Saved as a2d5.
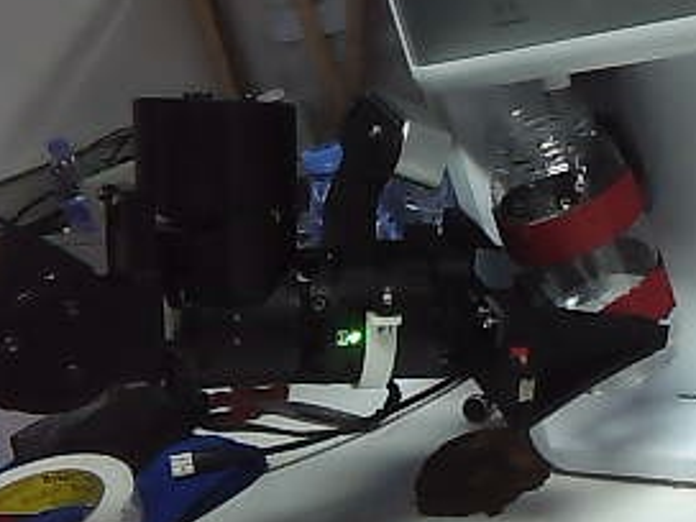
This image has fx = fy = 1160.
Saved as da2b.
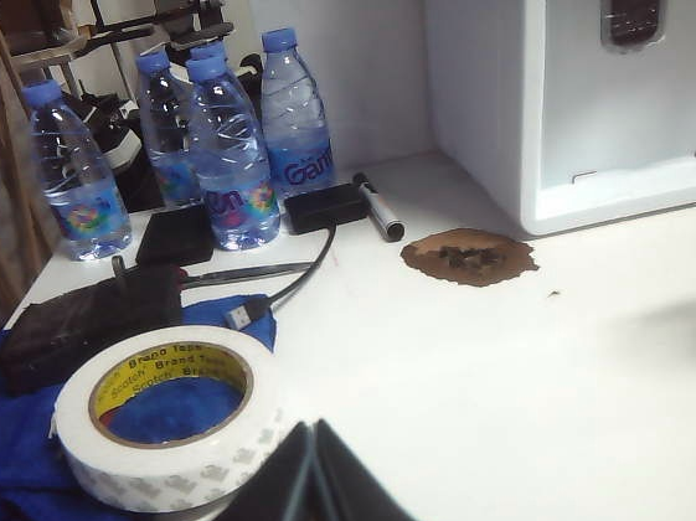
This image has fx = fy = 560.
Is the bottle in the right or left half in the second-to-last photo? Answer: right
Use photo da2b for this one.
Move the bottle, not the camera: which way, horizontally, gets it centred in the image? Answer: right
